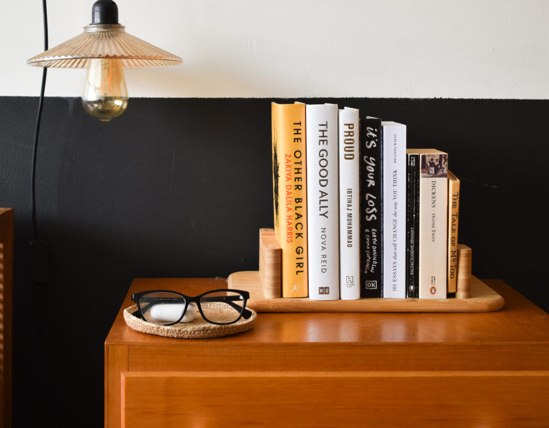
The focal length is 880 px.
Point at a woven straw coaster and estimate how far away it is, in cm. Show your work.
Pixel: (190, 327)
Opposite edges: (126, 323), (250, 328)
Size in the image = √((250 − 126)² + (328 − 323)²) = 124 px
True size ≈ 14.4 cm
Depth = focal length × true size / size in the image = 880 × 14.4 / 124 = 102.2 cm
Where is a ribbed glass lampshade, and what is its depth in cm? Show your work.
Pixel: (103, 49)
Opposite edges: (27, 60), (181, 58)
Size in the image = √((181 − 27)² + (60 − 58)²) = 154 px
True size ≈ 19.2 cm
Depth = focal length × true size / size in the image = 880 × 19.2 / 154 = 109.7 cm
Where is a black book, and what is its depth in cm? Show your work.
Pixel: (370, 209)
Opposite edges: (368, 117), (372, 296)
Size in the image = √((372 − 368)² + (296 − 117)²) = 179 px
True size ≈ 22.7 cm
Depth = focal length × true size / size in the image = 880 × 22.7 / 179 = 111.6 cm
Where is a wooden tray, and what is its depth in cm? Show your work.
Pixel: (305, 303)
Opposite edges: (228, 286), (503, 303)
Size in the image = √((503 − 228)² + (303 − 286)²) = 276 px
True size ≈ 34.7 cm
Depth = focal length × true size / size in the image = 880 × 34.7 / 276 = 110.6 cm
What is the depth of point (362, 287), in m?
1.129
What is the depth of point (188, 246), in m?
1.294
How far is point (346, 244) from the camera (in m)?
1.113
